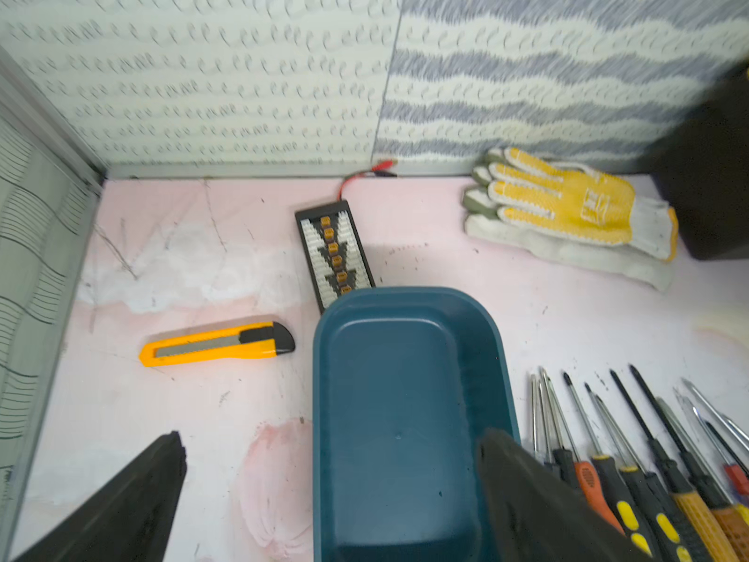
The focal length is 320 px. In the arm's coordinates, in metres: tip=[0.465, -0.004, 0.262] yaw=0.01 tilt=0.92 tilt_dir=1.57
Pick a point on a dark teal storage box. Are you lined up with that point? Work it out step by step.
Dark teal storage box: pixel (399, 414)
Going straight down, the gripper lands at: (331, 441)
Gap right in the image ≈ 0.066 m
Gap up in the image ≈ 0.021 m
Image right, in the arm's axes = (cos(yaw), sin(yaw)) = (cos(0.01), sin(0.01)) = (1.000, 0.010)
Image up, in the arm's axes = (-sin(yaw), cos(yaw)) = (-0.010, 1.000)
Move = gap right × image right + gap up × image up = 0.066 × (1.000, 0.010) + 0.021 × (-0.010, 1.000) = (0.066, 0.022) m
Target = tip + move = (0.465, -0.004) + (0.066, 0.022) = (0.531, 0.018) m
Length of the move = √(0.066² + 0.022²) = 0.070 m
Lined up (within 0.02 m)? 0.070 ≥ 0.02, so no
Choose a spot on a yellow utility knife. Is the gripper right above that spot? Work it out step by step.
Yellow utility knife: pixel (215, 342)
Going straight down, the gripper lands at: (331, 441)
Gap right in the image ≈ -0.122 m
Gap up in the image ≈ 0.087 m
Image right, in the arm's axes = (cos(yaw), sin(yaw)) = (cos(0.01), sin(0.01)) = (1.000, 0.010)
Image up, in the arm's axes = (-sin(yaw), cos(yaw)) = (-0.010, 1.000)
Move = gap right × image right + gap up × image up = -0.122 × (1.000, 0.010) + 0.087 × (-0.010, 1.000) = (-0.123, 0.086) m
Target = tip + move = (0.465, -0.004) + (-0.123, 0.086) = (0.342, 0.082) m
Length of the move = √((-0.123)² + 0.086²) = 0.150 m
Lined up (within 0.02 m)? 0.150 ≥ 0.02, so no
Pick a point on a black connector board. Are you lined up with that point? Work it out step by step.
Black connector board: pixel (334, 253)
Going straight down, the gripper lands at: (331, 441)
Gap right in the image ≈ 0.004 m
Gap up in the image ≈ 0.183 m
Image right, in the arm's axes = (cos(yaw), sin(yaw)) = (cos(0.01), sin(0.01)) = (1.000, 0.010)
Image up, in the arm's axes = (-sin(yaw), cos(yaw)) = (-0.010, 1.000)
Move = gap right × image right + gap up × image up = 0.004 × (1.000, 0.010) + 0.183 × (-0.010, 1.000) = (0.002, 0.183) m
Target = tip + move = (0.465, -0.004) + (0.002, 0.183) = (0.467, 0.179) m
Length of the move = √(0.002² + 0.183²) = 0.183 m
Lined up (within 0.02 m)? 0.183 ≥ 0.02, so no
